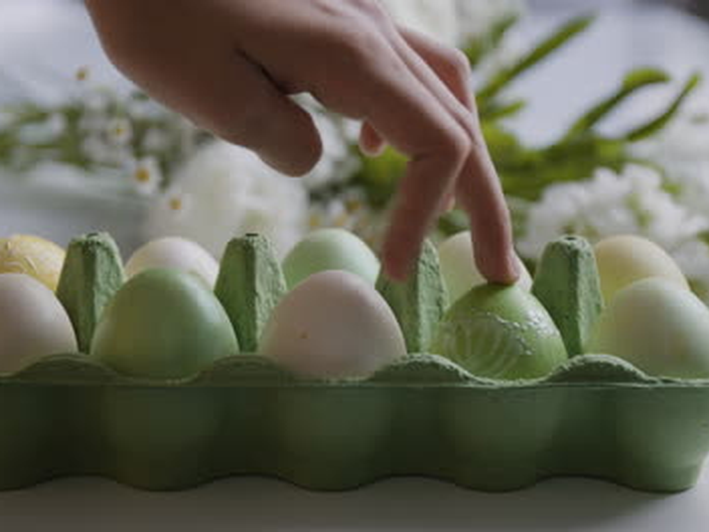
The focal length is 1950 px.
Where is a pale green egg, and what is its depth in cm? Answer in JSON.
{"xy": [164, 327], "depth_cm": 59.4}
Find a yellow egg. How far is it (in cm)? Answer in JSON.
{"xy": [19, 260], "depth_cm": 65.9}
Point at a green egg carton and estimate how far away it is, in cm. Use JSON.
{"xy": [325, 420], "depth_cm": 59.1}
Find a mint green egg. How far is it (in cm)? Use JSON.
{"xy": [663, 331], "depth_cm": 59.3}
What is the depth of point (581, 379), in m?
0.58
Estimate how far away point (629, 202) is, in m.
0.76
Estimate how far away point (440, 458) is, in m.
0.61
